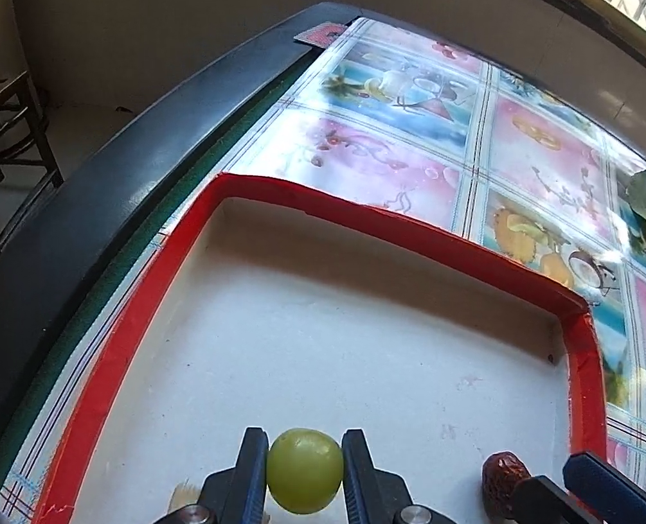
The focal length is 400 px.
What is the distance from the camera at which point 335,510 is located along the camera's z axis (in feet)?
0.41

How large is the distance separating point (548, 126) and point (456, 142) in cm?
14.0

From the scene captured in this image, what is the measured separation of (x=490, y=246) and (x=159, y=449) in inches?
8.16

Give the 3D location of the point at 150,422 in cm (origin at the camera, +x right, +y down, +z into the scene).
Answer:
(-6.6, 5.9, 13.1)

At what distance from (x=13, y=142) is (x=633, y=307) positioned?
1875 mm

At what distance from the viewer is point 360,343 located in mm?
167

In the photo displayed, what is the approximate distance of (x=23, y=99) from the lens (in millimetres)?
879

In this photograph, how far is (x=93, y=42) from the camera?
117.8 centimetres

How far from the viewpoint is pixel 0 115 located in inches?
34.13

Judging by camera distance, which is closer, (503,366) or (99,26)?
(503,366)

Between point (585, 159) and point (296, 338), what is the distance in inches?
13.58

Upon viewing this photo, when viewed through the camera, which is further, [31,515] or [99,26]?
[99,26]

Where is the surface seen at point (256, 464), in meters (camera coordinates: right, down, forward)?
(-0.017, 0.052, 0.092)

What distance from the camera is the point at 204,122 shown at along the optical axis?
0.24 meters

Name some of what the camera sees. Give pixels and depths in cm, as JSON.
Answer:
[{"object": "red-rimmed tray", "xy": [583, 365], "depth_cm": 16.2}]

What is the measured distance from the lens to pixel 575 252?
243mm

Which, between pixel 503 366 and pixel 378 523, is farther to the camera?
pixel 503 366

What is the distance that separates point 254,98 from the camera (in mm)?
272
